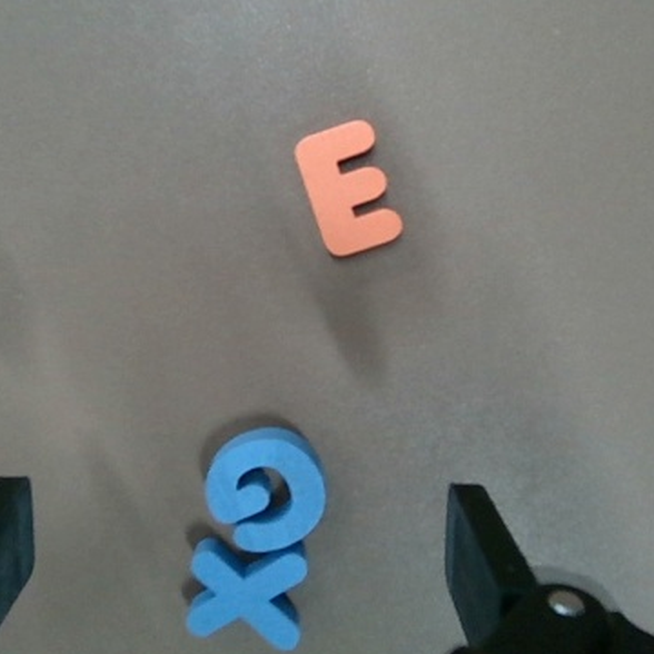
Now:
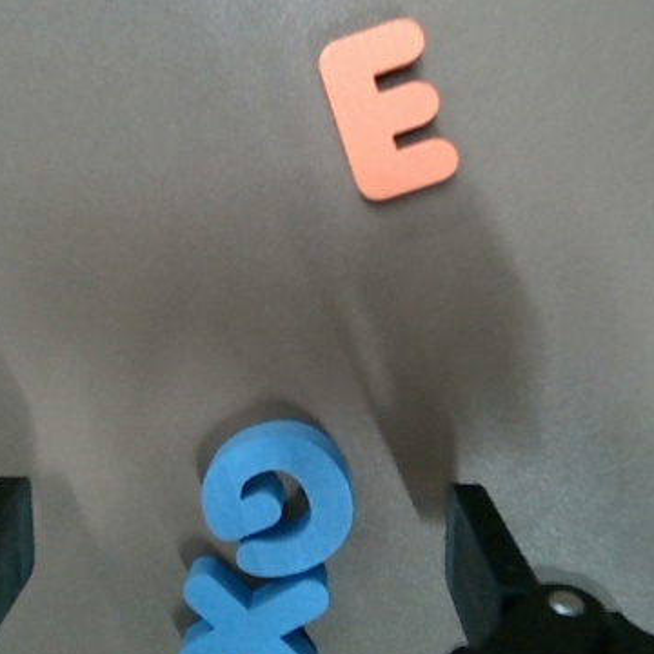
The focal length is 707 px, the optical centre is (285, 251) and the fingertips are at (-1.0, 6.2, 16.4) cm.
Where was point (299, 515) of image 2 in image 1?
[283, 502]
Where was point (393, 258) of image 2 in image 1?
[354, 299]
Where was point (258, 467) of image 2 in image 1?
[250, 465]
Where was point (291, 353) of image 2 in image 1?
[274, 373]
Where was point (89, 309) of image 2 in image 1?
[113, 341]
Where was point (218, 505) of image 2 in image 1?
[219, 496]
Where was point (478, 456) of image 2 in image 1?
[423, 453]
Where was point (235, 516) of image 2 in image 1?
[232, 504]
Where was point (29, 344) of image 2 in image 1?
[65, 370]
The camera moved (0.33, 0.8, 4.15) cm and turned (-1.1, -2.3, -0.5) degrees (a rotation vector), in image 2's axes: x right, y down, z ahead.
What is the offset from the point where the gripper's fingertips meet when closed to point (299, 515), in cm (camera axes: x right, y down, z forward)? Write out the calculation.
Match in image 1: (283, 502)
Lens distortion: small
With the camera's turn undone = (283, 502) rotated by (1.1, 2.3, 0.5) degrees = (309, 487)
Disparity in y = 487 − 515 = -28 px
Pixels from centre = 487 − 251 = 236 px
Depth = (focal length × move down − pixels from centre × move ahead) / disparity = (707 × 0.8 − 236 × 4.15) / (-28) = (565.6 − 979.4) / (-28) = -413.8 / (-28) = 14.8 cm
Right of the camera = (x − centre x) × depth / focal length = (299 − 285) × 14.8 / 707 = 0.3 cm
Down from the camera = (y − centre y) × depth / focal length = (515 − 251) × 14.8 / 707 = 5.5 cm
From the fingertips = (right, down, depth) − fingertips = (0.3, 5.5, 14.8) − (-1.0, 6.2, 16.4) = (1.3, -0.7, -1.6) cm
Would the fingertips close on that exact spot? yes
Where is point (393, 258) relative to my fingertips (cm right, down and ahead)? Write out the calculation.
Match in image 1: (354, 299)
Lens distortion: small
With the camera's turn undone = (354, 299) rotated by (1.1, 2.3, 0.5) degrees = (382, 286)
Disparity in y = 286 − 258 = 28 px
Pixels from centre = 286 − 251 = 35 px
Depth = (focal length × move down − pixels from centre × move ahead) / disparity = (707 × 0.8 − 35 × 4.15) / 28 = (565.6 − 145.25) / 28 = 420.35 / 28 = 15.0 cm
Right of the camera = (x − centre x) × depth / focal length = (393 − 285) × 15.0 / 707 = 2.3 cm
Down from the camera = (y − centre y) × depth / focal length = (258 − 251) × 15.0 / 707 = 0.1 cm
From the fingertips = (right, down, depth) − fingertips = (2.3, 0.1, 15.0) − (-1.0, 6.2, 16.4) = (3.3, -6.1, -1.4) cm
Would the fingertips close on that exact spot? no
